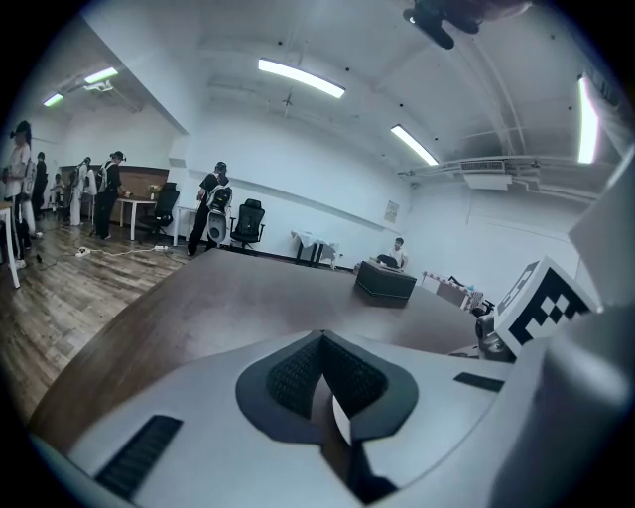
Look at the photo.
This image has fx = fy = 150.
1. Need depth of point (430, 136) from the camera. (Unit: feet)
7.3 ft
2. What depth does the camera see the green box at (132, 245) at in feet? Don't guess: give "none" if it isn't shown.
none
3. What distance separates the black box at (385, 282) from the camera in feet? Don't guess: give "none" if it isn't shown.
1.8 ft
